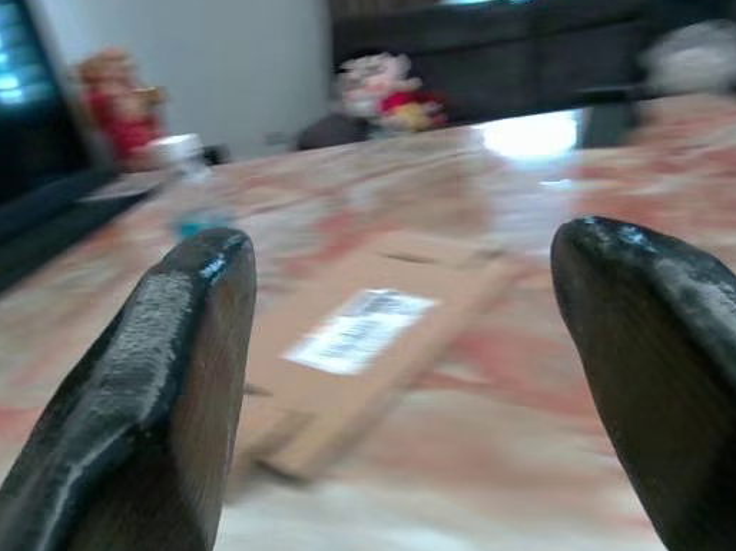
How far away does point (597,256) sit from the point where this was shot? about 8.3 cm
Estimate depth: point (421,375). about 35.7 cm
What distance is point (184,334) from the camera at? about 6.2 cm
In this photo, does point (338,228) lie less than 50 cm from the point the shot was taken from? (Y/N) N
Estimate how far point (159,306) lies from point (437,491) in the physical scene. about 23.5 cm
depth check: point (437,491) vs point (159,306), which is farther point (437,491)
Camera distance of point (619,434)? about 8.3 cm
